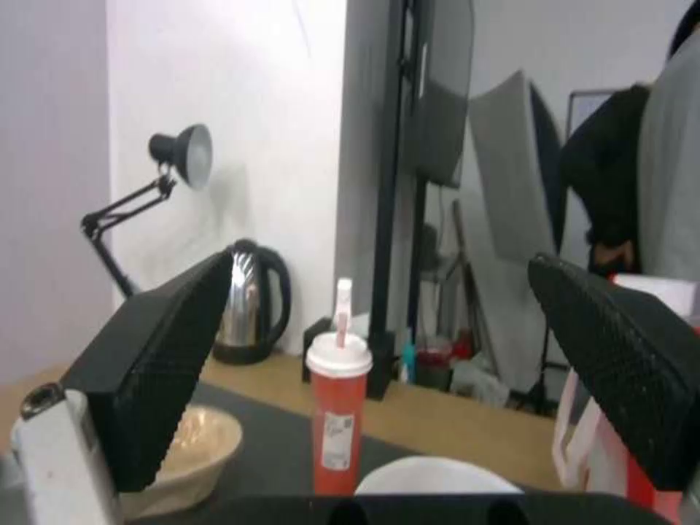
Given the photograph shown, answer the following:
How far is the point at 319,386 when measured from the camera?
0.45 m

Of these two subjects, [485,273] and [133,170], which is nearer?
[133,170]

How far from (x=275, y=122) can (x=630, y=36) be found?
2.73 metres

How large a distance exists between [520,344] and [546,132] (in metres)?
1.77

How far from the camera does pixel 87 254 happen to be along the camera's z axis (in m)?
1.15

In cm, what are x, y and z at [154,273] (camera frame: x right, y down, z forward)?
(-65.3, 3.4, 116.8)

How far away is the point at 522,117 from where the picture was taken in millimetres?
1482

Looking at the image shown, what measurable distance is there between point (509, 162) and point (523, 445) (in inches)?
47.86

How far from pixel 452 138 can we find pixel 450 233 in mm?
1645

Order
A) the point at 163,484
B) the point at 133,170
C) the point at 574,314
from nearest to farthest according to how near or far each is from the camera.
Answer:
the point at 574,314 < the point at 163,484 < the point at 133,170

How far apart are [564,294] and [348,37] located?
0.89m

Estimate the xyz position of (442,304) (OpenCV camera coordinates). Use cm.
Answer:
(53.5, 19.7, 207.6)

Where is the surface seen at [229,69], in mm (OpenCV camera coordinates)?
(-340, -396, 983)

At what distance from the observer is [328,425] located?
0.46 metres

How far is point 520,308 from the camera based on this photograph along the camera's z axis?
2917 mm

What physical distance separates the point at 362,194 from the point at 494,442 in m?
0.59

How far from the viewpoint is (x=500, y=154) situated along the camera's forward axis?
67.23 inches

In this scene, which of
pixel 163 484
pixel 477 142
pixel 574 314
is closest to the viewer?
pixel 574 314

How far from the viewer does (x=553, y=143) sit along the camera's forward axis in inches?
63.42

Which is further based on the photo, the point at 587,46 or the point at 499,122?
the point at 587,46

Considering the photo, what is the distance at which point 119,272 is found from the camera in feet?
3.07

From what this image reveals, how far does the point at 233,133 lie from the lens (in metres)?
1.00
